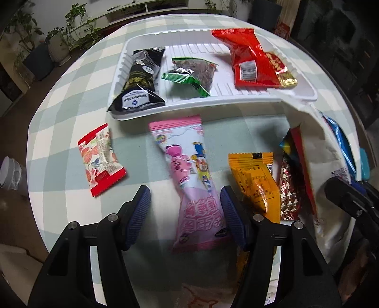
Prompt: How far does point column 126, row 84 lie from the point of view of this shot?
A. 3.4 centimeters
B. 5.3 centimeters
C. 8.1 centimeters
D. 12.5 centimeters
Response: D

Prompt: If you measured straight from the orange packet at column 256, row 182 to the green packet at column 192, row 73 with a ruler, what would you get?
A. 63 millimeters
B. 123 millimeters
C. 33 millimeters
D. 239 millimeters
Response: B

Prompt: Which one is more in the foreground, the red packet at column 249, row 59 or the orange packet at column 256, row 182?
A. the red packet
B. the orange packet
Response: B

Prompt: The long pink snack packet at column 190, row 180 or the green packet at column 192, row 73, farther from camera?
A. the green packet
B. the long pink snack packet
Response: A

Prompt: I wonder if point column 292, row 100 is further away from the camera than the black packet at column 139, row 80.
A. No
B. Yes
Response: A

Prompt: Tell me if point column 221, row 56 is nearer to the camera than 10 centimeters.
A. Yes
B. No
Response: B

